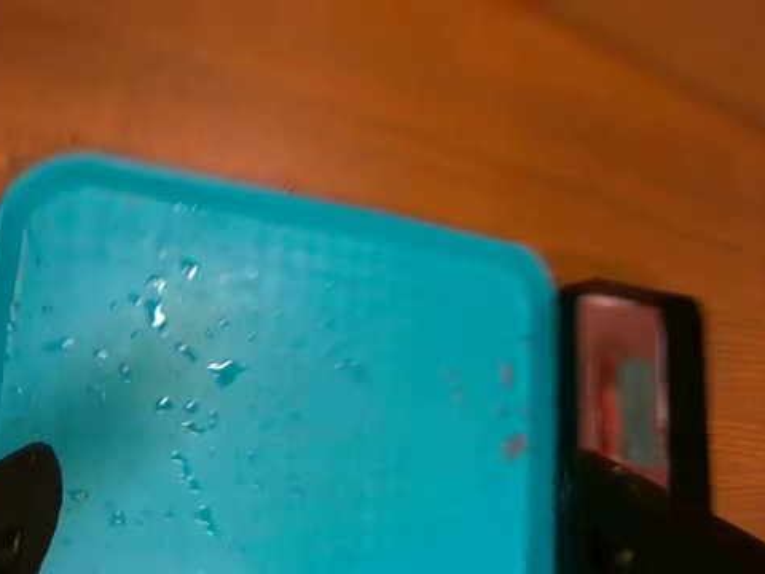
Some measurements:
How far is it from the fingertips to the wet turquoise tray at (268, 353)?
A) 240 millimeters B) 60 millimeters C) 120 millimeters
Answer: A
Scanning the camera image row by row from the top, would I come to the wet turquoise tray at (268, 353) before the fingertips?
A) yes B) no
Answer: A
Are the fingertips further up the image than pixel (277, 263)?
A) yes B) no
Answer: B
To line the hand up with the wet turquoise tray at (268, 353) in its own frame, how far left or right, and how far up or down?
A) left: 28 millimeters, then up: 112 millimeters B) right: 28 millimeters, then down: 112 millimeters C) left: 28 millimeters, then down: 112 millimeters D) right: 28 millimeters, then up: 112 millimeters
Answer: C
